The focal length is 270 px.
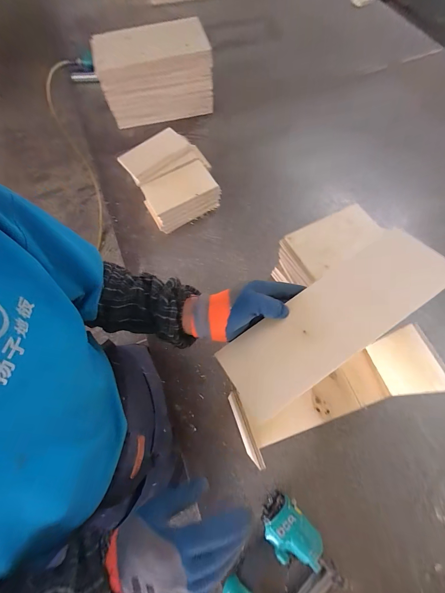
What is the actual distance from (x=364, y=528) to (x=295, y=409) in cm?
24.1

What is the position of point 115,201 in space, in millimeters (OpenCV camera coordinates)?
(-344, -306, 862)

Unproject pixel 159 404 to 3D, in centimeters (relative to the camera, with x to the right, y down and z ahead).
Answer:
(-13.2, 22.6, 54.9)

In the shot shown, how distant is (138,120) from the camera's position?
3.183 feet

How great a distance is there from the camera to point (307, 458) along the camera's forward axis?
550 mm

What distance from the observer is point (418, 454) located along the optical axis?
1.803 ft

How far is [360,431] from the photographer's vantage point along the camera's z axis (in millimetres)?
568

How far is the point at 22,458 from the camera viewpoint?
0.755 feet

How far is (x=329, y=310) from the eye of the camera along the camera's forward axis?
0.386m

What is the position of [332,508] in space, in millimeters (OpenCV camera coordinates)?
(217, 418, 519)

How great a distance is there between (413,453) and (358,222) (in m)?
0.491

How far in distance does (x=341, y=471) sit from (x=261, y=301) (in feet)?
1.430

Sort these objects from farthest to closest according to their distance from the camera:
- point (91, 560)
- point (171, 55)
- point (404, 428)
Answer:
point (171, 55)
point (404, 428)
point (91, 560)

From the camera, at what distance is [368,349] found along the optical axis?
59.4cm

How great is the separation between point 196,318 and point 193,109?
903 mm

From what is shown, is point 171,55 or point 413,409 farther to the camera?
point 171,55

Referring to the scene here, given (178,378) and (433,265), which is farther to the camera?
(178,378)

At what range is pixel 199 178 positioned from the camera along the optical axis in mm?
732

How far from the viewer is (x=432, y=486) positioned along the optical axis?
526mm

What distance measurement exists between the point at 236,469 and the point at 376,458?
29.0 centimetres

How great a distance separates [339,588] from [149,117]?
136.0 centimetres

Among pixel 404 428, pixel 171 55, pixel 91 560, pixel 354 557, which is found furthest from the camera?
pixel 171 55

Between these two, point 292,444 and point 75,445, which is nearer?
point 75,445
